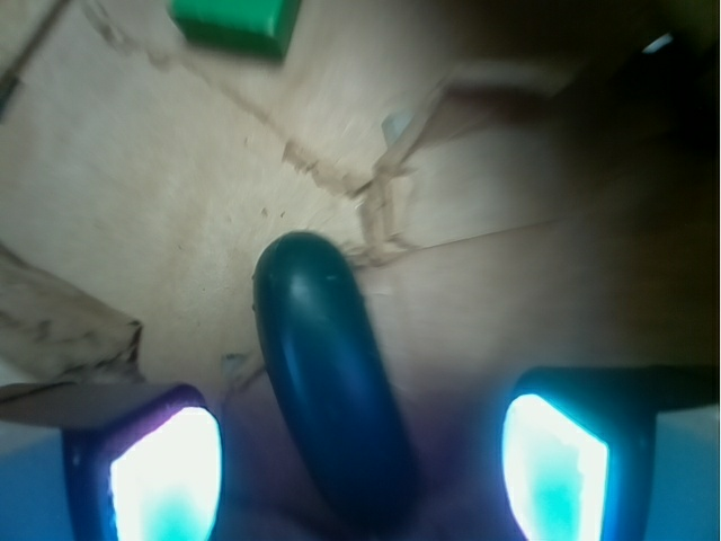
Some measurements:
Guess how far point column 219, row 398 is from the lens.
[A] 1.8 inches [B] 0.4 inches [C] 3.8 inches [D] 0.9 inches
C
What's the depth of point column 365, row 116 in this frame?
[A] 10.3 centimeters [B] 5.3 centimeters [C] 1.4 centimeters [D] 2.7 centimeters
A
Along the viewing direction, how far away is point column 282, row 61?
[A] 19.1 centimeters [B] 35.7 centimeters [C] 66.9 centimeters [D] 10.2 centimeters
D
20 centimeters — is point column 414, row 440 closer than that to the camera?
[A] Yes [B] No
A
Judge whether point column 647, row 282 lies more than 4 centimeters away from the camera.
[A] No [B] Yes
B
